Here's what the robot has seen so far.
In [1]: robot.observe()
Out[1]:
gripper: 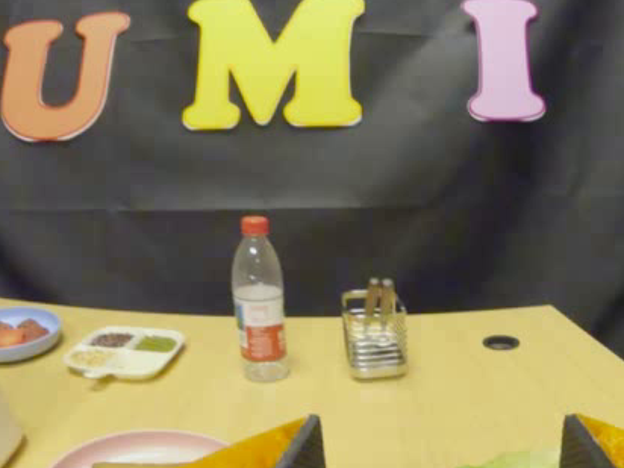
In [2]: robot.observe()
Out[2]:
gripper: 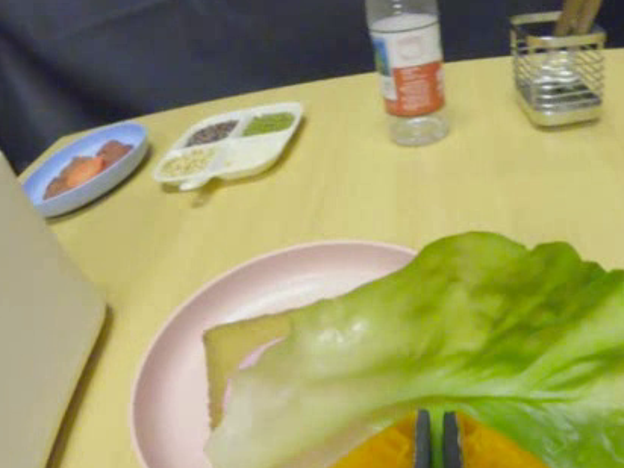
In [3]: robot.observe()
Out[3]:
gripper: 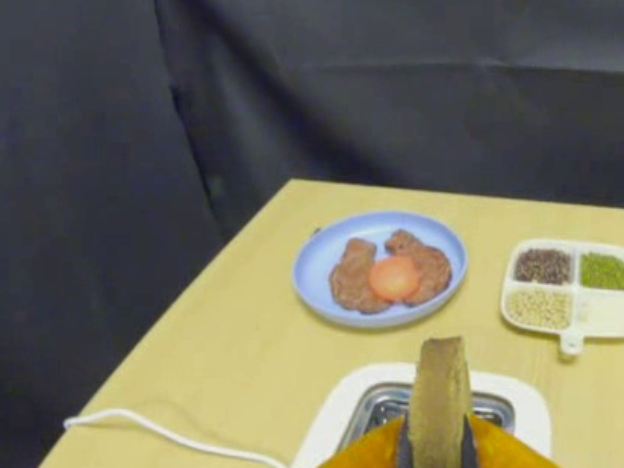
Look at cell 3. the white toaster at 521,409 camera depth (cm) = 21.4
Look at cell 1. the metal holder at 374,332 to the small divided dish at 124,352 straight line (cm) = 35.8
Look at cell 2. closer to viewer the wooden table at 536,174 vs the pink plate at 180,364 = pink plate
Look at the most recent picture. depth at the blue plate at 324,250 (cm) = 62.3
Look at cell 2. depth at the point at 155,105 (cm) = 85.7
